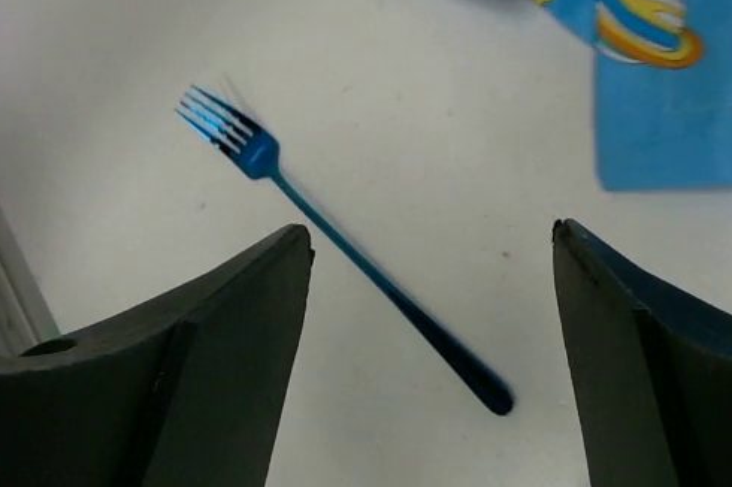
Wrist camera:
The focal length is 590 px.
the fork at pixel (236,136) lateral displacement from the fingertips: Left by 9.9 centimetres
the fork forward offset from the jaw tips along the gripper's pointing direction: 11.4 centimetres
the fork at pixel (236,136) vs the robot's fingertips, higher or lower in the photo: Higher
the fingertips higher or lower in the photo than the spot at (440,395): Higher
